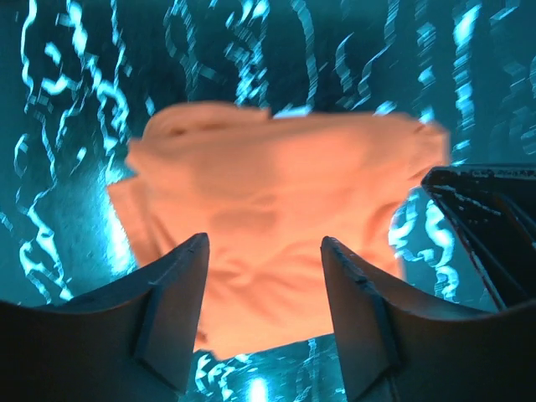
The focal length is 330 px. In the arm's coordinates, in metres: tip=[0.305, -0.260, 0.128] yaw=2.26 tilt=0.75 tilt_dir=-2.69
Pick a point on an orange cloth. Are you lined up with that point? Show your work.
Orange cloth: at (255, 197)
Where the gripper would land, going straight down: (242, 217)
Error right in the picture ≈ 0.008 m
Error up in the picture ≈ 0.014 m
Picture right, in the arm's axes = (cos(yaw), sin(yaw)) = (cos(2.26), sin(2.26)) = (-0.636, 0.772)
Picture up, in the arm's axes = (-sin(yaw), cos(yaw)) = (-0.772, -0.636)
Move = error right × picture right + error up × picture up = 0.008 × (-0.636, 0.772) + 0.014 × (-0.772, -0.636) = (-0.016, -0.003) m
New position = tip + move = (0.305, -0.260) + (-0.016, -0.003) = (0.289, -0.263) m
Distance to move = √((-0.016)² + (-0.003)²) = 0.016 m
Lined up (within 0.02 m)? 0.016 < 0.02, so yes
